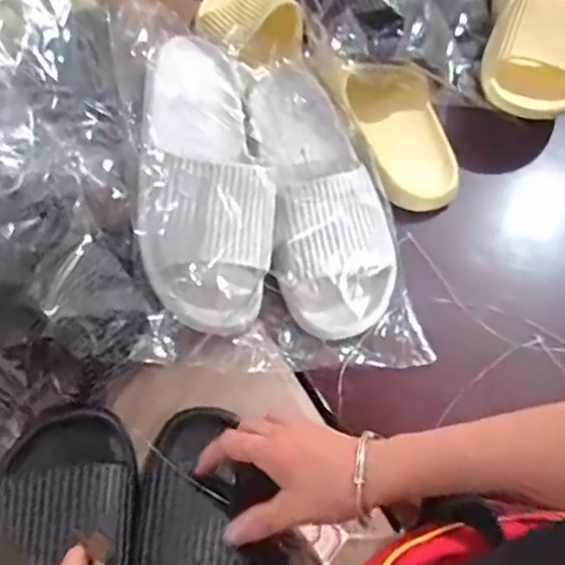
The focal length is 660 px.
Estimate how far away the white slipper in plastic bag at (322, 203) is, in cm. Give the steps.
Endpoints: (298, 66), (341, 340)
Physical span ~ 25.8 cm
Span in pixels = sqrt((341 - 298)**2 + (340 - 66)**2) = 277 px
Distance = focal length * physical span / span in pixels = 660 * 25.8 / 277 = 61.5 cm
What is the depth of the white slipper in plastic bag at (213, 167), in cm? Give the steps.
Endpoints: (210, 43), (199, 331)
Physical span ~ 25.2 cm
Span in pixels = sqrt((210 - 199)**2 + (331 - 43)**2) = 288 px
Distance = focal length * physical span / span in pixels = 660 * 25.2 / 288 = 57.8 cm
